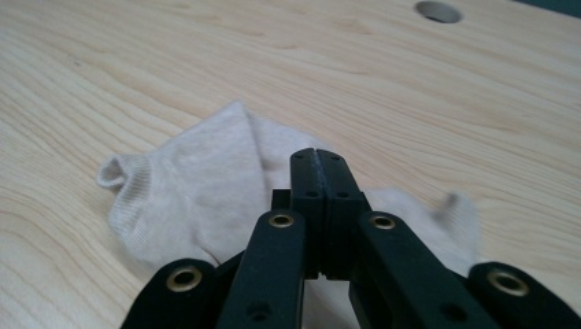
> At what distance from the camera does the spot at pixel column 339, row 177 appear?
8.8 centimeters
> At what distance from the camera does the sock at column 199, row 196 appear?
13.0 centimeters
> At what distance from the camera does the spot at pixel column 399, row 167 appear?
18.1 centimeters
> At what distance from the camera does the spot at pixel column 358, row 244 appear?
7.1 centimeters
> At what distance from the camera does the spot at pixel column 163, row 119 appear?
19.1 centimeters
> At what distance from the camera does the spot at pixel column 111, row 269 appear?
13.3 centimeters
